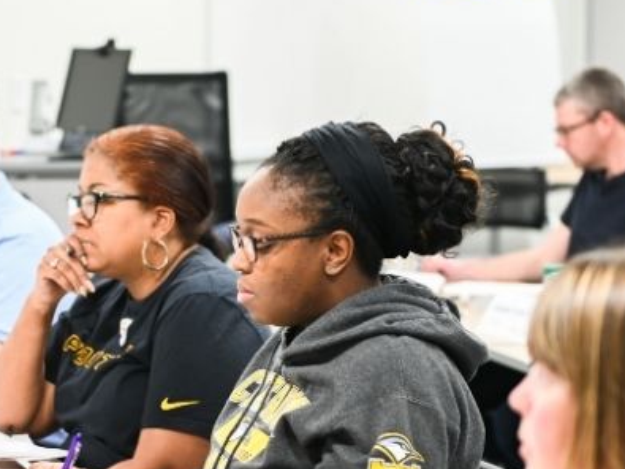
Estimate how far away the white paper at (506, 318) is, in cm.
445.3
